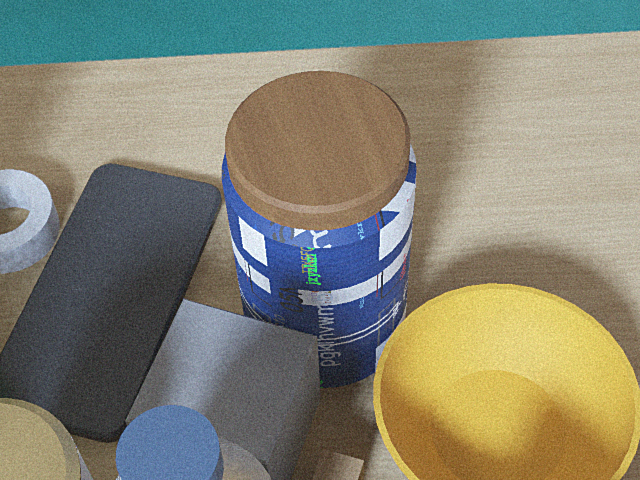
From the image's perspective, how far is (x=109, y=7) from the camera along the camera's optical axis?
1944 mm

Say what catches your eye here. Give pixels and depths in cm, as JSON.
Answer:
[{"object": "cube", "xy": [239, 381], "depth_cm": 44.9}, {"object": "jar", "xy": [323, 214], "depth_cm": 40.1}]

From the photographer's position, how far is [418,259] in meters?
0.556

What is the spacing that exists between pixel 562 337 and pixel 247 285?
0.151m

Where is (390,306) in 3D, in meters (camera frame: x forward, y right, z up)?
(0.474, 0.031, -0.029)

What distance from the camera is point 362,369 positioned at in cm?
50.2

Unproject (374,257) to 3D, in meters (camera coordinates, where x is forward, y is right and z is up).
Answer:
(0.430, 0.022, -0.007)

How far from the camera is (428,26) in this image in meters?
1.896

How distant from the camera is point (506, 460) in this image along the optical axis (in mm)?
488

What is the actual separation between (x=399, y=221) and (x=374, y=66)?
228mm

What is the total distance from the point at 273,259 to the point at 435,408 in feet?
0.414

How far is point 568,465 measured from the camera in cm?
48.2

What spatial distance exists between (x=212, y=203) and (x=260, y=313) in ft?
0.369

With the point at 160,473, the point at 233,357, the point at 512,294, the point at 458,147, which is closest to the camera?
the point at 160,473

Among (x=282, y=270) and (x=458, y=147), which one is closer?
(x=282, y=270)

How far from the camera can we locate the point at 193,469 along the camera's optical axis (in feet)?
1.014

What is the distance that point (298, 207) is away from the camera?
40.0 cm

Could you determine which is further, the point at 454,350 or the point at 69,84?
the point at 69,84
